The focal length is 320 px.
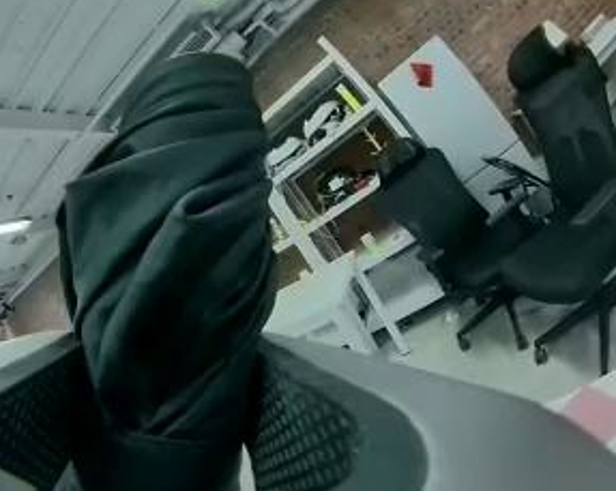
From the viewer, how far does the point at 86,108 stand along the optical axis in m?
2.17

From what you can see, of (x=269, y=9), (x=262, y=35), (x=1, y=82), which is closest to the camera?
(x=1, y=82)

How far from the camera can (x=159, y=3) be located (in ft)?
5.67

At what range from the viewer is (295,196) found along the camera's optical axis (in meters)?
2.90

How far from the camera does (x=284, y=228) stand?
2579 mm

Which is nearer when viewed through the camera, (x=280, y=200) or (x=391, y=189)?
(x=391, y=189)

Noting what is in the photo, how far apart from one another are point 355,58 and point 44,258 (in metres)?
5.18

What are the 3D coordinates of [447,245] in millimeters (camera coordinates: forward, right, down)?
(1989, 799, 16)

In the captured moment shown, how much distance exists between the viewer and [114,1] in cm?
143.3

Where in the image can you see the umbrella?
(166, 271)

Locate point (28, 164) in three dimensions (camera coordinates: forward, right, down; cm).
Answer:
(219.0, -253.3, -68.5)

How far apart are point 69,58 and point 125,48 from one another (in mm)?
471

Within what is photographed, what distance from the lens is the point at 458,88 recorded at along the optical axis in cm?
204.5

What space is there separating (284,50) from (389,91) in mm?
1210

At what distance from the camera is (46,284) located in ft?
13.99

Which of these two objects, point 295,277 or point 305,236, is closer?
point 305,236

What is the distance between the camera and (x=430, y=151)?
6.775ft

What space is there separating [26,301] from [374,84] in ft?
21.24
